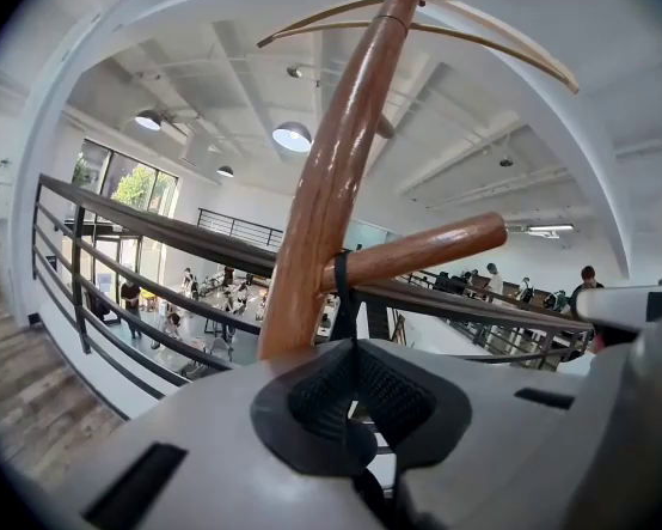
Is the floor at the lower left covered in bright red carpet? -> No, it's brownish-grey wood-look planks.
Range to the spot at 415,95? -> 1.9 m
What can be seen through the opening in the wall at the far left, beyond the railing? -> Green trees outside a window
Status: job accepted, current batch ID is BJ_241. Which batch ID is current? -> BJ_241
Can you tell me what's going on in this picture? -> A wide-angle view from an upper level shows a glossy wooden post with a peg close to the camera, with dark railings and people in a bright, white-walled space beyond.
